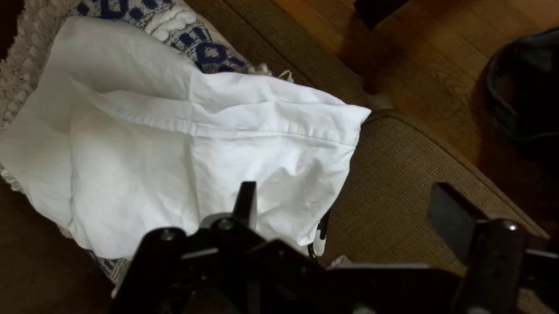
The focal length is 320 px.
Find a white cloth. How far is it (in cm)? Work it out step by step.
Position in the image: (144, 174)
Edges: (21, 108), (325, 213)
Apparent size = √((325 − 21)² + (213 − 108)²) = 322 px
Real size ≈ 33.4 cm
Distance = focal length × real size ÷ apparent size = 320 × 33.4 ÷ 322 = 33.2 cm
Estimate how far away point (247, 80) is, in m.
0.29
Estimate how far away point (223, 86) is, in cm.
28.8
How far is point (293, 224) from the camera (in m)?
0.33
